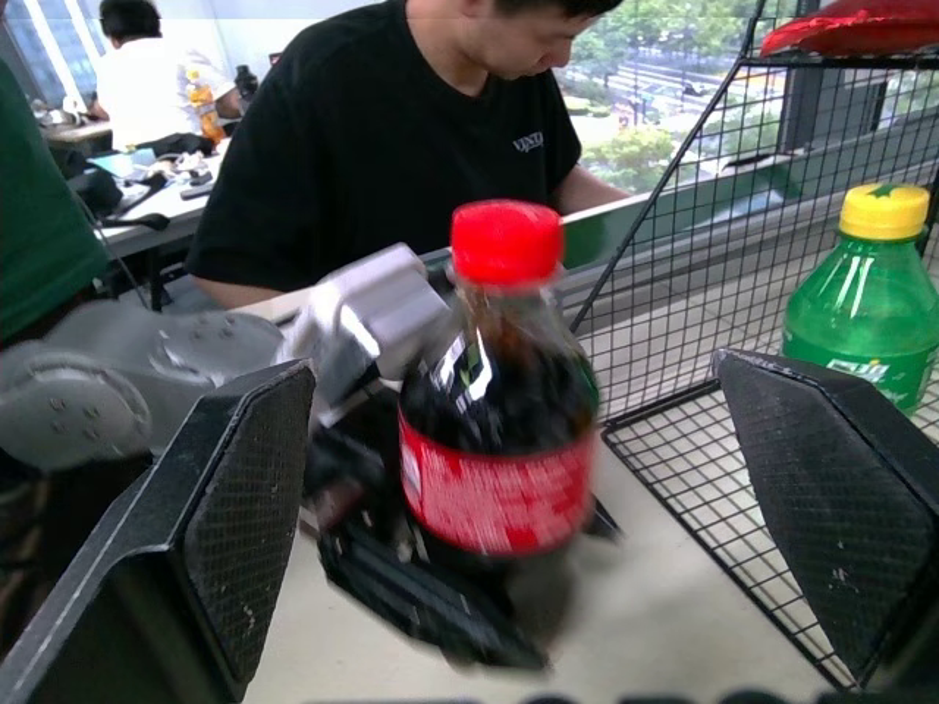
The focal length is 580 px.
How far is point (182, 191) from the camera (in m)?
1.199
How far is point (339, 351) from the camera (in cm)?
20.0
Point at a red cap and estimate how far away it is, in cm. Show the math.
Location: (506, 241)
Edges: (452, 242), (562, 242)
Size in pixels = 562 - 452 = 110 px
Actual size ≈ 3.2 cm
Depth = focal length * actual size / size in pixels = 580 * 3.2 / 110 = 16.9 cm
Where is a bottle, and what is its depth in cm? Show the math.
Location: (501, 399)
Edges: (401, 397), (597, 397)
Size in pixels = 597 - 401 = 196 px
Actual size ≈ 6.2 cm
Depth = focal length * actual size / size in pixels = 580 * 6.2 / 196 = 18.3 cm
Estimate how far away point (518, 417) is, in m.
0.168
